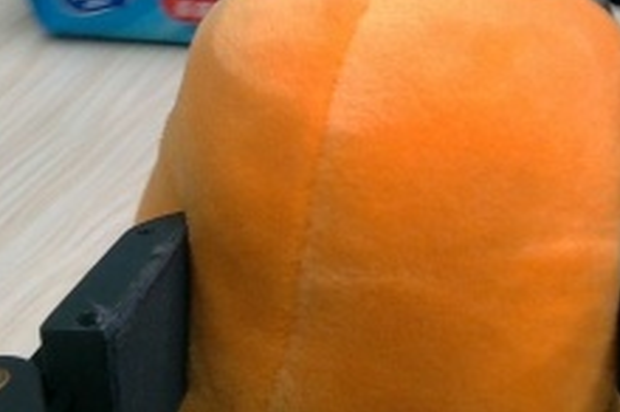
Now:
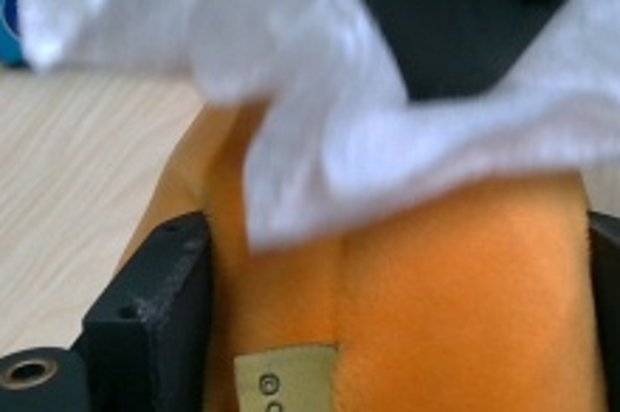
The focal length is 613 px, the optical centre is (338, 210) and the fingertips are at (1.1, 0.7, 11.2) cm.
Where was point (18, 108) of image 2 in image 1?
[60, 75]
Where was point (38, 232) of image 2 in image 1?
[71, 194]
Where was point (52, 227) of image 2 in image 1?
[85, 190]
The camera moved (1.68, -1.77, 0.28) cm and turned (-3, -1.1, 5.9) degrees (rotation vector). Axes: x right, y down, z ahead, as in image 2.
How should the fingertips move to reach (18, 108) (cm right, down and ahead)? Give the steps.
In image 1: (60, 75)
Lens distortion: small
With the camera's turn undone = (60, 75) rotated by (3, 1.1, -5.9) degrees = (57, 71)
Disparity in x = 57 - 18 = 39 px
Pixels from centre = 57 - 338 = -281 px
Depth = (focal length * move right - pixels from centre * move ahead) / disparity = (613 * 1.68 - (-281) * 0.28) / 39 = (1029.84 - (-78.68)) / 39 = 1108.52 / 39 = 28.4 cm
Right of the camera = (x - centre x) * depth / focal length = (18 - 338) * 28.4 / 613 = -14.8 cm
Down from the camera = (y - centre y) * depth / focal length = (108 - 210) * 28.4 / 613 = -4.7 cm
From the fingertips = (right, down, depth) - fingertips = (-14.8, -4.7, 28.4) - (1.1, 0.7, 11.2) = (-15.9, -5.4, 17.2) cm
Would the fingertips close on that exact spot? no
